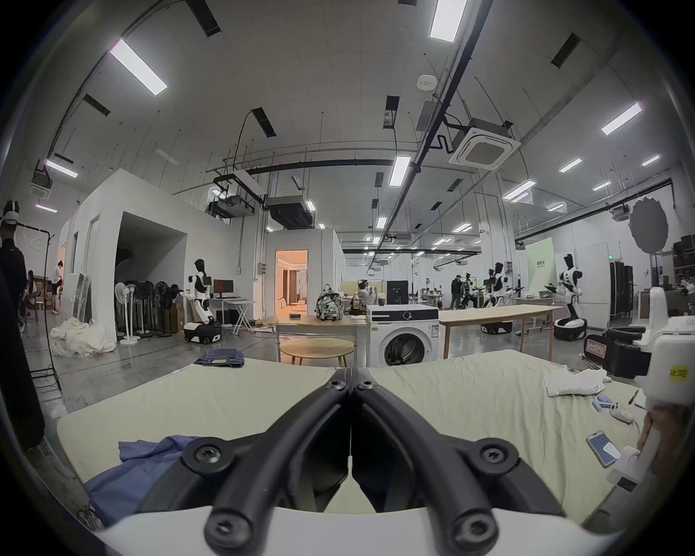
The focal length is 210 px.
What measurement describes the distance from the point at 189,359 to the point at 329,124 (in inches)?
233.68

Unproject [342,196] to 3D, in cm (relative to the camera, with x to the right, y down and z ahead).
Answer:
(-24.0, -352.6, 834.4)

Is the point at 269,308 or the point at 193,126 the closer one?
the point at 193,126

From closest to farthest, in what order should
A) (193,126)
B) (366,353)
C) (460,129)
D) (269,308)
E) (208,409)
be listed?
(208,409) → (366,353) → (460,129) → (193,126) → (269,308)

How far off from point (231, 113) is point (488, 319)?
646.0cm

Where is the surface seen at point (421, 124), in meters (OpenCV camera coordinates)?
(1.951, -4.067, 4.233)

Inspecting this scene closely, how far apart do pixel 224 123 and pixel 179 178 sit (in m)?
3.29

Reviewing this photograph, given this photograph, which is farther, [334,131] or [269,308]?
[269,308]

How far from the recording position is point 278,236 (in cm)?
682.7

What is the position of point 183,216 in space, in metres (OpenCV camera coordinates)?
(-4.002, -1.521, 3.833)

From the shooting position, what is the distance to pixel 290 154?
538.4 centimetres

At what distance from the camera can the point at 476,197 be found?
20.628ft

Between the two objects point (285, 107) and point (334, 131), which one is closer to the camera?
point (285, 107)

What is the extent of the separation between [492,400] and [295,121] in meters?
6.14

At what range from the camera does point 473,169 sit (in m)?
5.83

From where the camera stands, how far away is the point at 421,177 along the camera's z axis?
22.737 ft

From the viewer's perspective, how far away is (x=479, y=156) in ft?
8.97

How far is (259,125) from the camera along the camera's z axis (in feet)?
13.82

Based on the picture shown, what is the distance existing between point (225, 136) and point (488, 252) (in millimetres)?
9038

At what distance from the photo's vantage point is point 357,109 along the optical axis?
3921 mm

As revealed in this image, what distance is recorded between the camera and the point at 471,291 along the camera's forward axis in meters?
6.27

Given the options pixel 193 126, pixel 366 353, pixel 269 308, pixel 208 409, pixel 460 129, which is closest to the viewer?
pixel 208 409

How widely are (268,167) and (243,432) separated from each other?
477.4 centimetres
